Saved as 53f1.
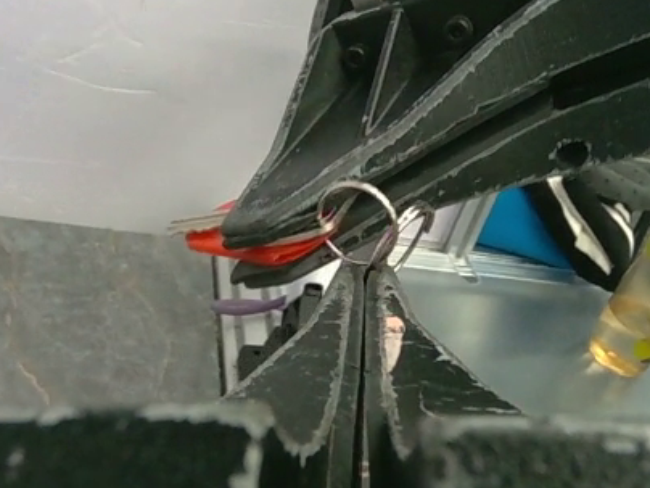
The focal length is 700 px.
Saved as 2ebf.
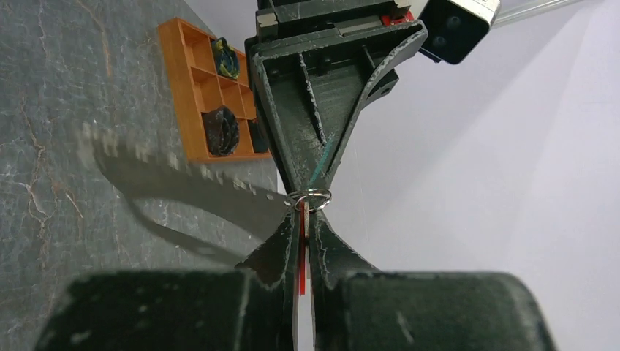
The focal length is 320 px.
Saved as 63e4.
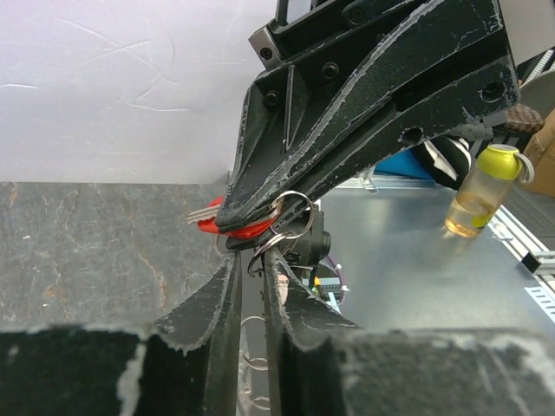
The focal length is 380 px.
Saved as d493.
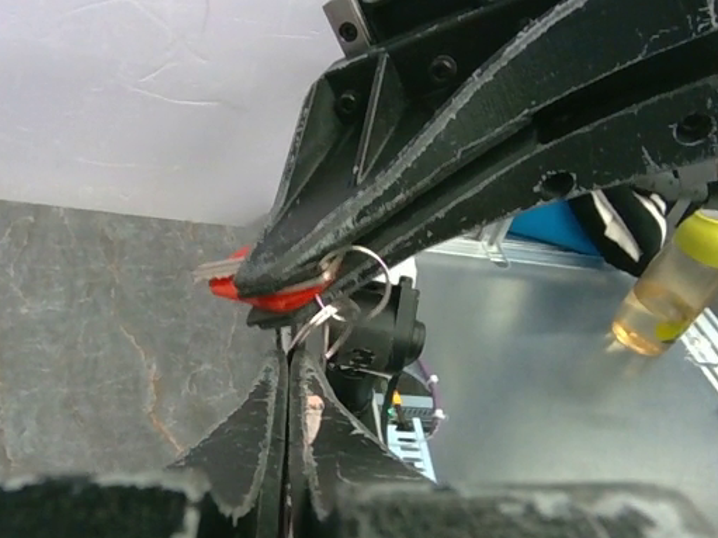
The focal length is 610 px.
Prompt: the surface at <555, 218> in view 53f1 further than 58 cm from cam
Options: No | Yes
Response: Yes

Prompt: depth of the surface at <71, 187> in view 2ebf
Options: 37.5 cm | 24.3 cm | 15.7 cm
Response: 37.5 cm

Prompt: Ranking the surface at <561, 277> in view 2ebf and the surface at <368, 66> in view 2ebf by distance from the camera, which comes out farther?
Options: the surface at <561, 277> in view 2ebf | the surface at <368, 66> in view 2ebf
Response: the surface at <561, 277> in view 2ebf

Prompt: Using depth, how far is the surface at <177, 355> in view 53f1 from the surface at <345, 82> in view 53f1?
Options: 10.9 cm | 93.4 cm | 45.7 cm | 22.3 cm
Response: 45.7 cm

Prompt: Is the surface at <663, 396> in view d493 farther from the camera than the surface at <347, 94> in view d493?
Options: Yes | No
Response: Yes

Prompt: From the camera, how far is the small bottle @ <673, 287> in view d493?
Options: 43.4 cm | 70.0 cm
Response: 70.0 cm

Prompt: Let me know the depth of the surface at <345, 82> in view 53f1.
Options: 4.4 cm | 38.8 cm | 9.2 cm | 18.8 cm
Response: 18.8 cm

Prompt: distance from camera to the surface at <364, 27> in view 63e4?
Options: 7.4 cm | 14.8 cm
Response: 14.8 cm

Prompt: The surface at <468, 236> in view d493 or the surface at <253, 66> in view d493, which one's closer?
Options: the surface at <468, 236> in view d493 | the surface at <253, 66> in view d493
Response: the surface at <253, 66> in view d493

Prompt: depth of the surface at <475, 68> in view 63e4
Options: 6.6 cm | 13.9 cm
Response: 13.9 cm

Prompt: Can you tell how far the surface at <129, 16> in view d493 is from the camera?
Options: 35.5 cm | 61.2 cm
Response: 61.2 cm

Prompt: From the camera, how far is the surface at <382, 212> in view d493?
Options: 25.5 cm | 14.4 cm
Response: 14.4 cm

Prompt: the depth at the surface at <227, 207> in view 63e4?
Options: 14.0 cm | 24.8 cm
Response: 14.0 cm

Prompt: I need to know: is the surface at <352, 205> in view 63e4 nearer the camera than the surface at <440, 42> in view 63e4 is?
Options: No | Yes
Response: No

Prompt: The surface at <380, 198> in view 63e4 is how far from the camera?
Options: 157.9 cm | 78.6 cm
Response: 78.6 cm

